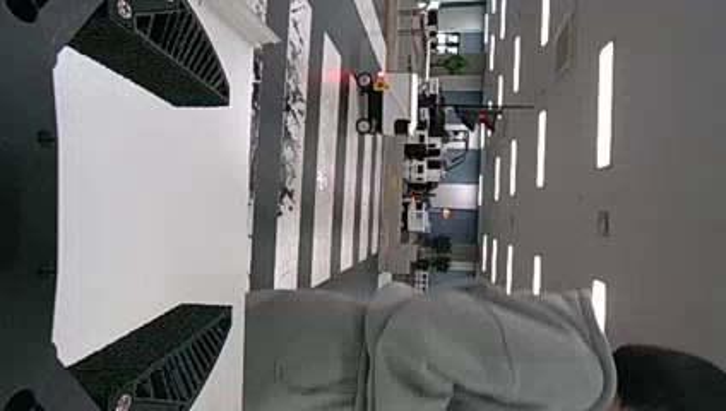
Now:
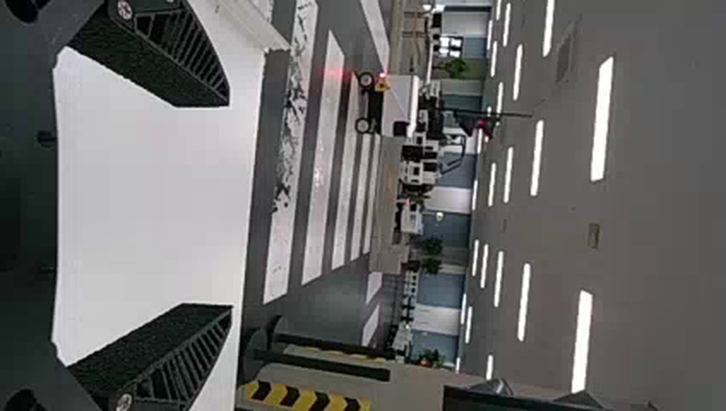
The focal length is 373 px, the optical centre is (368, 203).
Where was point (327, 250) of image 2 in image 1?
[335, 253]
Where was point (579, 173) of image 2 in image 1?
[585, 161]
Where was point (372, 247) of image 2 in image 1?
[380, 247]
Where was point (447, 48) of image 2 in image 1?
[445, 45]
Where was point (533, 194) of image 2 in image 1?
[539, 185]
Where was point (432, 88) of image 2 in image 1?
[431, 85]
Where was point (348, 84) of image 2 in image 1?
[347, 85]
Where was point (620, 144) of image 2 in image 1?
[625, 129]
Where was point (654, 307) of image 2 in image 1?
[670, 292]
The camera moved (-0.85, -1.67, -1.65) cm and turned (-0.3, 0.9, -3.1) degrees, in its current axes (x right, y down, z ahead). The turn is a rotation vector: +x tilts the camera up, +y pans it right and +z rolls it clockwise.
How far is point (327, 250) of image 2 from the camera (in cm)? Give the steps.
Same point in image 1: (335, 253)
Lens distortion: small
Corrected for the turn = (335, 253) rotated by (0.3, -0.9, 3.1) degrees = (327, 249)
Shift in y = 249 - 250 = -1 px, too small to triangulate
Estimated depth: about 390.0 cm
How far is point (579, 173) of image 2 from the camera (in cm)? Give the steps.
Same point in image 1: (585, 161)
Lens distortion: small
Corrected for the turn = (585, 161) rotated by (0.3, -0.9, 3.1) degrees = (579, 171)
Shift in y = 171 - 173 = -2 px, too small to triangulate
Estimated depth: about 433.2 cm
